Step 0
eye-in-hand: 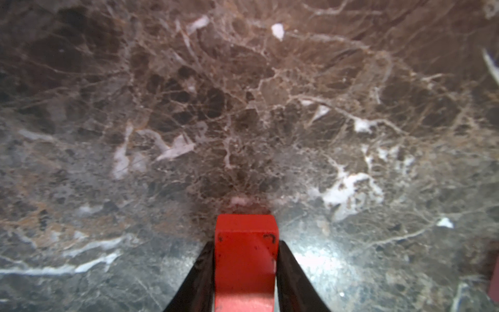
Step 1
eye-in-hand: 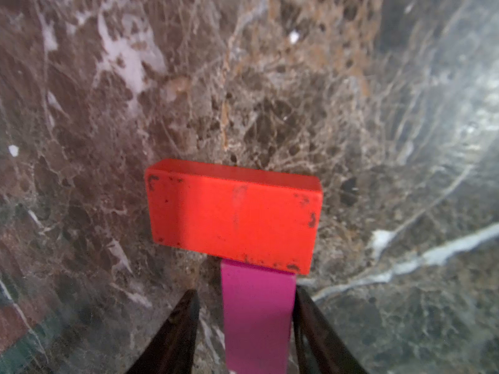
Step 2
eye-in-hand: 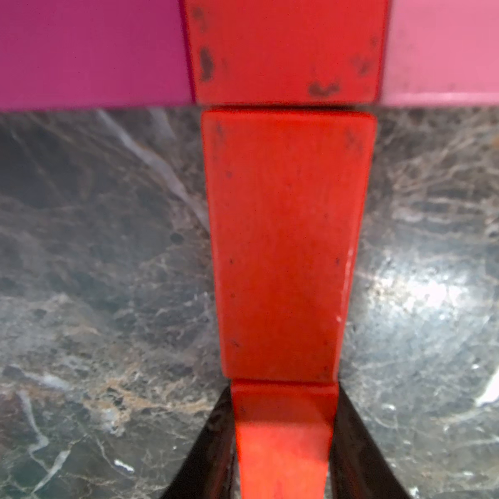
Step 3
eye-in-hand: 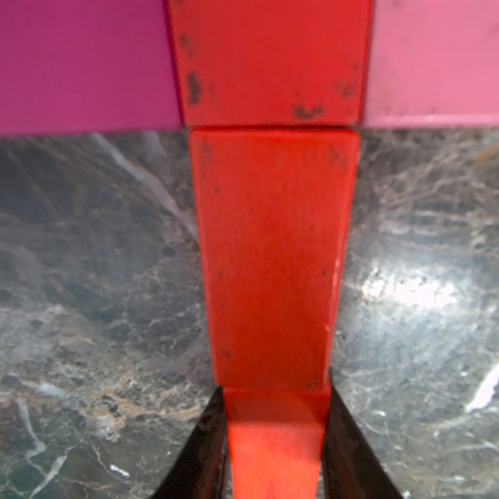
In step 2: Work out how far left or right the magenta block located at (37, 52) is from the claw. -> Left 3.9 cm
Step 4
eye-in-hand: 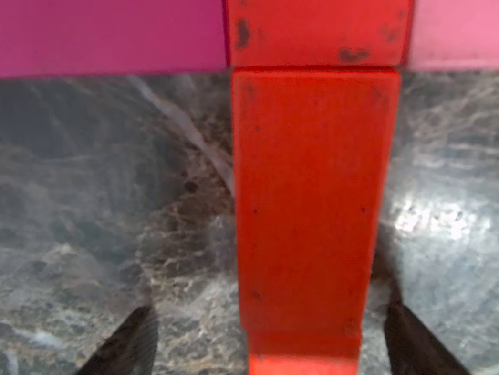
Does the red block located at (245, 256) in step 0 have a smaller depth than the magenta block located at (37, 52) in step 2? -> No
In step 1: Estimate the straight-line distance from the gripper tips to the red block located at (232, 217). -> 4.4 cm
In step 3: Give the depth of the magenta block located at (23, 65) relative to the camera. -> 4.5 cm
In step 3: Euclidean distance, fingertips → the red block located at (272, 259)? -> 6.1 cm
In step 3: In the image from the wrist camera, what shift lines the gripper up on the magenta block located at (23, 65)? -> Left 4.1 cm and up 9.2 cm
